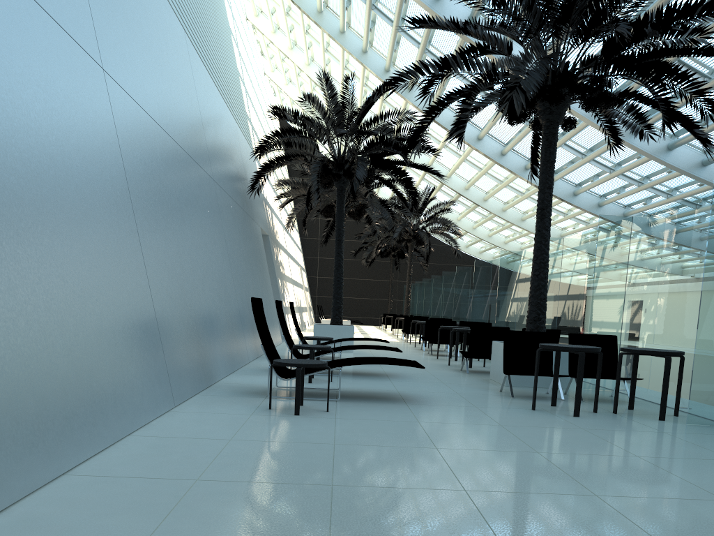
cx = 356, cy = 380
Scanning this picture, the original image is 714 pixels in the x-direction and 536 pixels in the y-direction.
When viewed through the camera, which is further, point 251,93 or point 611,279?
point 251,93

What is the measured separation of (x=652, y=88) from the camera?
8.20 meters

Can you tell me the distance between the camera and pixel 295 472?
3.96m

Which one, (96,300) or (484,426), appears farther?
(484,426)

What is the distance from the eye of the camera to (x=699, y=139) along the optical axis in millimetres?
9466

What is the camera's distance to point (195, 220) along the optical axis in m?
8.65

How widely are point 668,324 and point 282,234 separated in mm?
18653

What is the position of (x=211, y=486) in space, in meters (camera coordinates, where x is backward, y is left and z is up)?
(-3.58, 0.86, -0.62)

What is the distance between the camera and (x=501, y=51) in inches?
363

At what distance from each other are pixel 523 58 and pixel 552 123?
1.86 m

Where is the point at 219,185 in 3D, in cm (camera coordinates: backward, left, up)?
(-1122, 254, 361)

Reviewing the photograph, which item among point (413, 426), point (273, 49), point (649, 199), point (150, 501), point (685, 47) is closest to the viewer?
point (150, 501)

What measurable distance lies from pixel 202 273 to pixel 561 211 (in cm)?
1938

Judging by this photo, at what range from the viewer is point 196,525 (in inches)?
116

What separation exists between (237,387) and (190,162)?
3.66 metres

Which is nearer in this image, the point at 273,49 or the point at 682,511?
the point at 682,511

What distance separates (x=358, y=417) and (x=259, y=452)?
5.85ft

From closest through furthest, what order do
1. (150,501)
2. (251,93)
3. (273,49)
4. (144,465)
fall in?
(150,501), (144,465), (251,93), (273,49)

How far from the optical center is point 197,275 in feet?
26.8

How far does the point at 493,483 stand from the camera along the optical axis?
3942mm

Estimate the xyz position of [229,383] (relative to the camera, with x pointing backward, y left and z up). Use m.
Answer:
(-8.17, 1.72, -0.03)

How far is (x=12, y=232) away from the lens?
357 cm

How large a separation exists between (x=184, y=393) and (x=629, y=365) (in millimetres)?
6392
